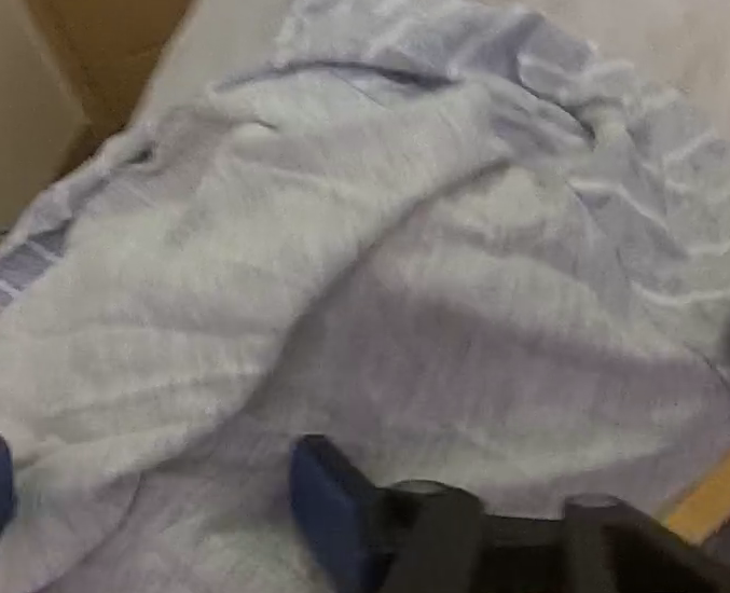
Work out how much farther point <171, 4> lies from the camera than point <710, 96> does. Report lengths in inches. Roughly is fine.
By about 58 in.

Camera-to-point <448, 531> range (inches)? Roughly is fine.
About 4 in.

Judge whether point <683, 556> lies more than 1.9 in away from the camera. True or false?
true

Measure point <683, 556> to point <578, 189>, straight line. Report lengths in inches. Roughly is fine.
approx 4 in

